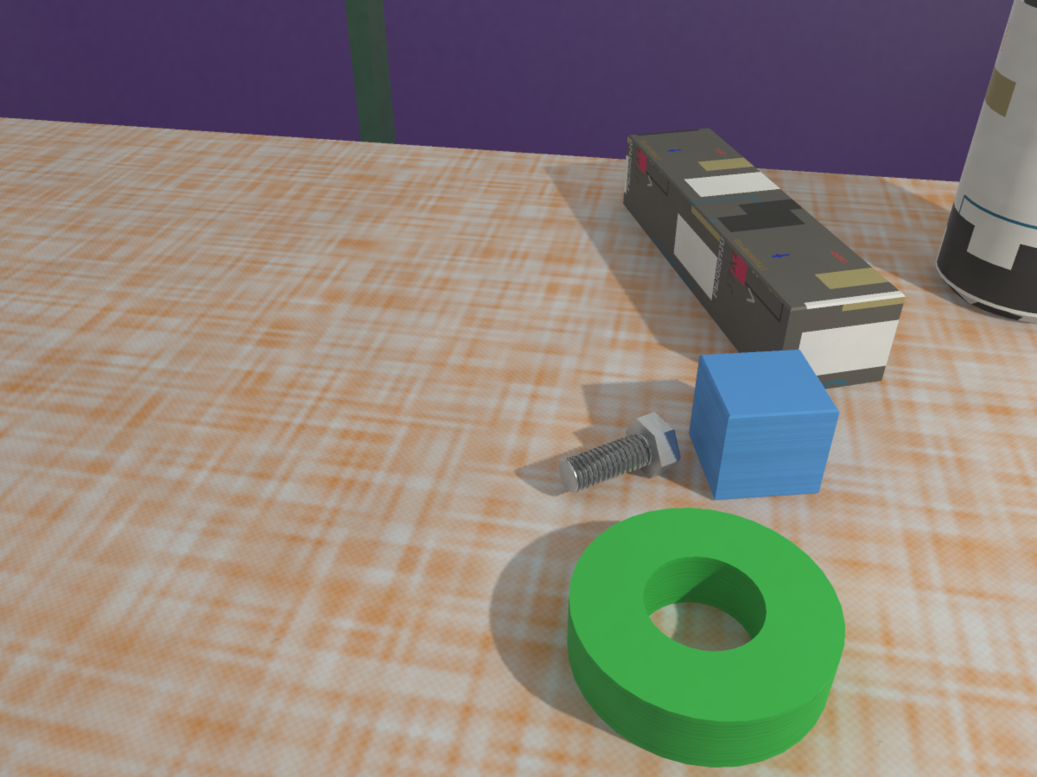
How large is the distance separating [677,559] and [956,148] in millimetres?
2599

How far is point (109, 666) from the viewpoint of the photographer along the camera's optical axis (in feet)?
0.786

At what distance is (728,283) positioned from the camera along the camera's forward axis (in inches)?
14.25

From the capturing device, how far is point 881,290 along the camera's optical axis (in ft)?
1.064

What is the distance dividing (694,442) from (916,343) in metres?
0.124

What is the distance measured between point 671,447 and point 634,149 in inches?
8.44

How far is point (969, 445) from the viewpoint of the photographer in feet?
1.028

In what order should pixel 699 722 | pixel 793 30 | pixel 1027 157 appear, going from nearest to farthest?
pixel 699 722, pixel 1027 157, pixel 793 30

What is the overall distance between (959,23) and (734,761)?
4.100 meters

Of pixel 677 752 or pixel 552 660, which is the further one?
pixel 552 660

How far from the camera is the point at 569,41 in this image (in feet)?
11.173

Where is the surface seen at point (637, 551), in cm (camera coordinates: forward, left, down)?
(24.7, -3.3, 4.6)

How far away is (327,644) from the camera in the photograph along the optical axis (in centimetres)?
24.5

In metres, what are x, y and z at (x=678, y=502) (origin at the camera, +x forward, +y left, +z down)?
(0.291, -0.053, 0.038)

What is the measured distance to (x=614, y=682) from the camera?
0.213 meters

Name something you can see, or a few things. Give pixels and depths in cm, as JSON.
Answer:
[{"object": "cube", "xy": [761, 424], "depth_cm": 27.3}, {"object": "box", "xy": [760, 257], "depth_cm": 34.6}]

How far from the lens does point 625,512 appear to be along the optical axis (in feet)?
0.941

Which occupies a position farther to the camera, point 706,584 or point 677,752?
point 706,584
